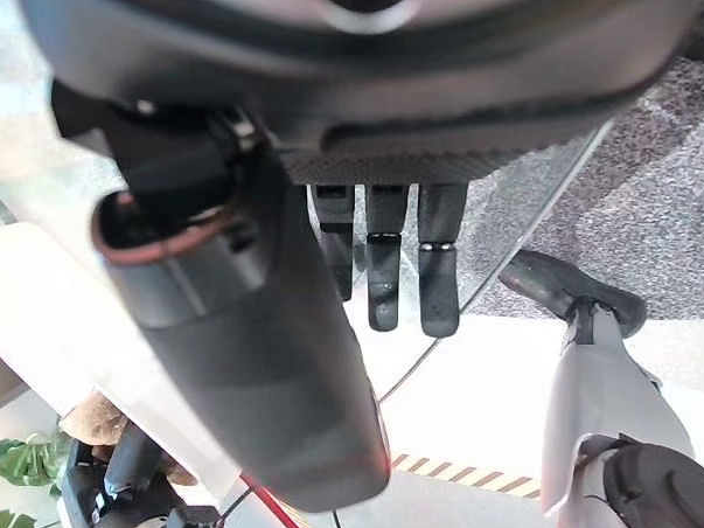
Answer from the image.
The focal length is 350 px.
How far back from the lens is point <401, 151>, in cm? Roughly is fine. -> 7 cm
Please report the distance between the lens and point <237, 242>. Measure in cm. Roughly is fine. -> 7 cm
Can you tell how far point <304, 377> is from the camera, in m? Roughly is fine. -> 0.08 m
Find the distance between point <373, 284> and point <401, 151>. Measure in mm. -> 103 mm
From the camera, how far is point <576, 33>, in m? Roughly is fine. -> 0.05 m
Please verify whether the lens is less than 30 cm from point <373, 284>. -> yep
